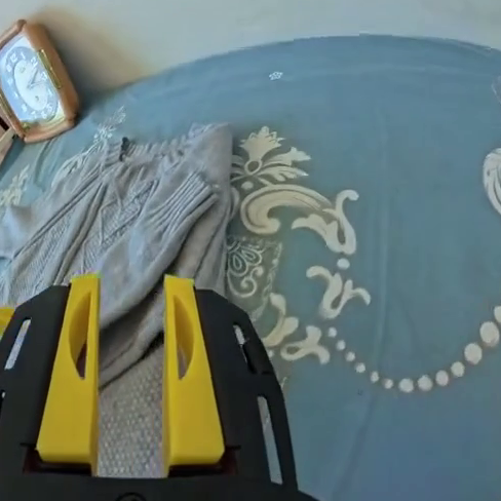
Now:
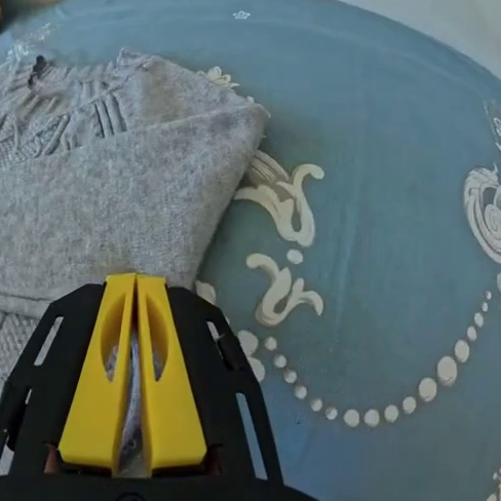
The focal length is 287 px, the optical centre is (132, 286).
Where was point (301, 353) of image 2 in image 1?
[356, 337]
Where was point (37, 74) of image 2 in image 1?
[125, 152]
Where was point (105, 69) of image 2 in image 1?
[179, 141]
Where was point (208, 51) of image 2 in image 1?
[256, 113]
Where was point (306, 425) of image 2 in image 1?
[367, 395]
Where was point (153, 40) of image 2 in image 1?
[212, 111]
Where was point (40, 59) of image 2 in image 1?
[125, 139]
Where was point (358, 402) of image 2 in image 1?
[411, 372]
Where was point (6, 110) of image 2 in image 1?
[106, 181]
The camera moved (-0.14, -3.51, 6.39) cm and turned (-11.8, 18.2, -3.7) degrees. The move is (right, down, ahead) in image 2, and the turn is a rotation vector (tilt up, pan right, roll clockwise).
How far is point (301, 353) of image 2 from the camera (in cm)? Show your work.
Same point in image 1: (356, 337)
Lens distortion: too large to triangulate
Depth ≈ 15.1 cm
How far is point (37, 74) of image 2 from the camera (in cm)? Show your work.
Same point in image 1: (125, 152)
Lens distortion: too large to triangulate
Depth ≈ 31.3 cm
